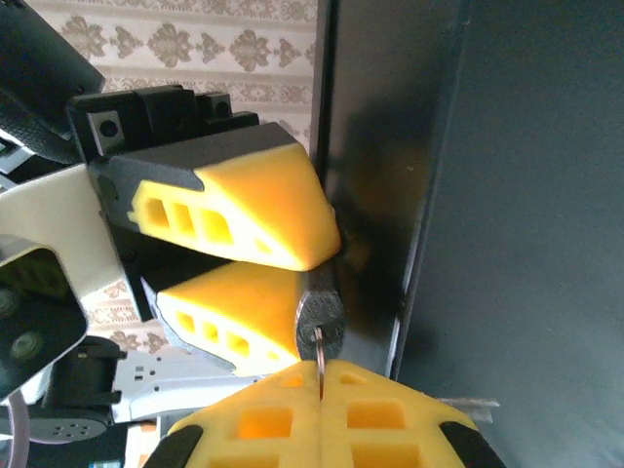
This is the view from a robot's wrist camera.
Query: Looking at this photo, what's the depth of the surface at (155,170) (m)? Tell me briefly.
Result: Maybe 0.106 m.
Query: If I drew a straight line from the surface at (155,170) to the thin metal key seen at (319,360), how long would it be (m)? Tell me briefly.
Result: About 0.068 m apart.
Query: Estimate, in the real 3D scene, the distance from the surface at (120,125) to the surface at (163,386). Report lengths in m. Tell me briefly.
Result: About 0.348 m, straight-line.
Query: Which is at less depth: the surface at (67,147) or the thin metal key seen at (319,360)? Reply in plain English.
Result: The thin metal key seen at (319,360), by the look of it.
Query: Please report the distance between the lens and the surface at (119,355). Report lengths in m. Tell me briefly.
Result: Around 0.414 m.
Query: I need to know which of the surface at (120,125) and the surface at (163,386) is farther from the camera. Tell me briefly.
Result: the surface at (163,386)
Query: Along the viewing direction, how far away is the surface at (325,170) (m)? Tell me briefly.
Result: Close to 0.130 m.
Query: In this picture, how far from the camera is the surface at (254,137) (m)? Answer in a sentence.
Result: The depth is 0.121 m.
